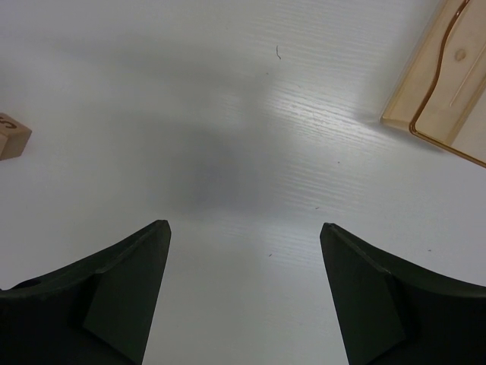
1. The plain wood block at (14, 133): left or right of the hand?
left
